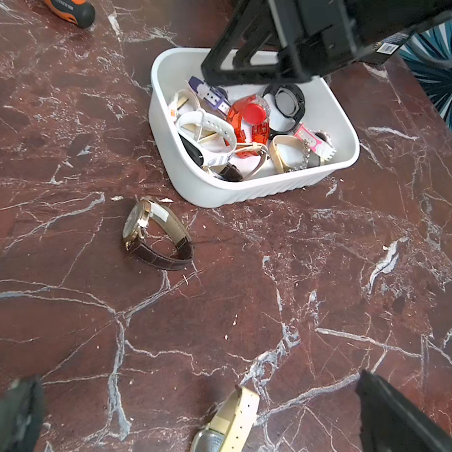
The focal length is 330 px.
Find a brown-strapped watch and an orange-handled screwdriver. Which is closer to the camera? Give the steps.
Brown-strapped watch: at (149, 211), depth ≈ 28.5 cm
Orange-handled screwdriver: at (71, 7), depth ≈ 37.6 cm
Depths: 28.5 < 37.6
Closer to the camera: brown-strapped watch
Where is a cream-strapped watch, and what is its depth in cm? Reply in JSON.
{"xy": [218, 443], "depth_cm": 24.8}
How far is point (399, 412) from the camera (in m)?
0.077
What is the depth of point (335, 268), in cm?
38.6
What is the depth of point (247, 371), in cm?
29.3
